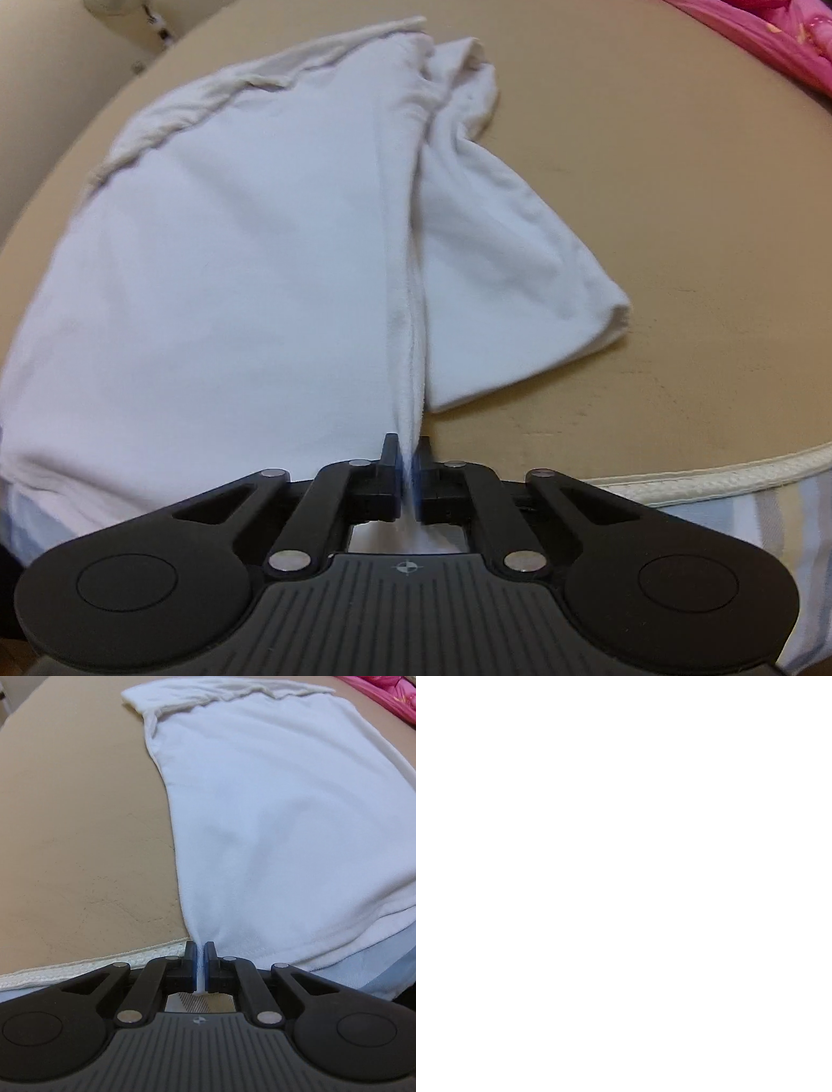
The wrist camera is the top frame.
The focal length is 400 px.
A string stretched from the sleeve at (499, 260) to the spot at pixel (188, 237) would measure 21.4 cm.
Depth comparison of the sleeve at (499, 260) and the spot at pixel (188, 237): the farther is the spot at pixel (188, 237).
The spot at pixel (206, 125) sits 32.9 cm from the camera.
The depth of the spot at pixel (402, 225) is 20.1 cm.
